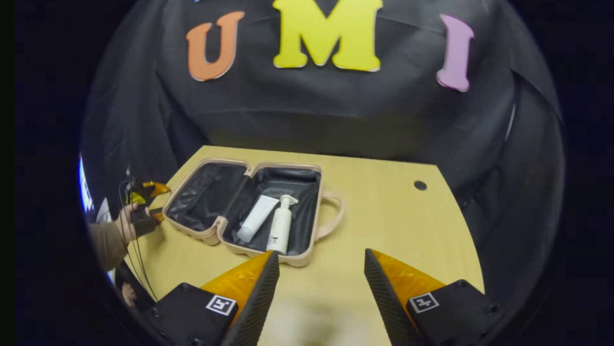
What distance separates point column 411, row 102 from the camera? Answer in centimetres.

The depth of point column 411, row 102 is 64.9 cm.

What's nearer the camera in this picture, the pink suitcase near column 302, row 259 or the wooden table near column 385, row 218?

Checking the pink suitcase near column 302, row 259 against the wooden table near column 385, row 218, the one with less depth is the pink suitcase.

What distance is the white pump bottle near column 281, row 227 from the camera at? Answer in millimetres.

The range from the camera to the white pump bottle near column 281, row 227 is 487 mm.

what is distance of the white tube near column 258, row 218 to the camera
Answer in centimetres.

The range from the camera to the white tube near column 258, row 218 is 52.4 cm.

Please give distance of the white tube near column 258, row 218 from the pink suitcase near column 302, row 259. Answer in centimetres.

The pink suitcase near column 302, row 259 lies at a distance from the white tube near column 258, row 218 of about 17.7 cm.

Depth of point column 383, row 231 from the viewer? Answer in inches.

In this image, the depth of point column 383, row 231 is roughly 20.7 in.

